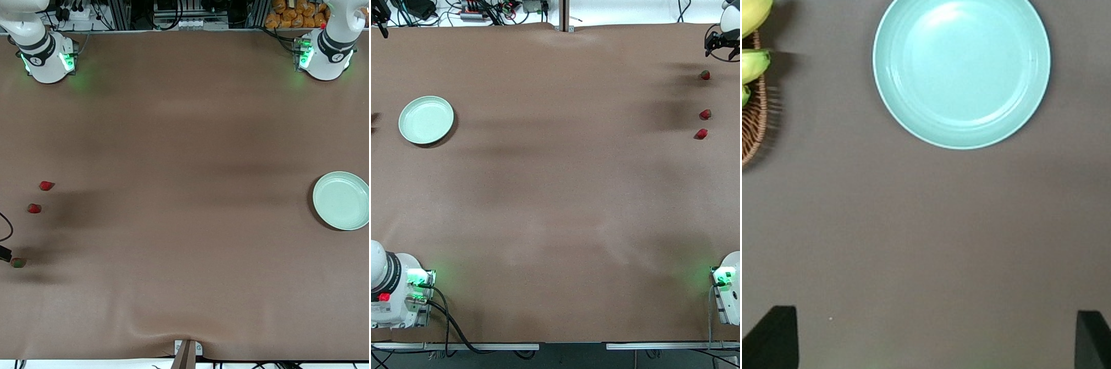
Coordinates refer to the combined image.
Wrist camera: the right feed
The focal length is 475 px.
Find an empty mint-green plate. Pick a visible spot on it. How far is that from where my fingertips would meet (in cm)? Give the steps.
Where the fingertips would meet: at (936, 336), depth ≈ 16.4 cm
Empty mint-green plate: at (961, 59), depth ≈ 54.7 cm
Forward = object depth - fingertip depth = 54.7 - 16.4 = 38.3 cm
Right of the fingertips ≈ 0.4 cm
Down from the fingertips ≈ -17.6 cm
Distance = √(forward² + right² + down²) = √(38.3² + 0.4² + (-17.6)²) = 42.2 cm
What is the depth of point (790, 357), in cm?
14.5
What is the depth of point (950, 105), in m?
0.562
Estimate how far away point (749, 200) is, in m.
0.624
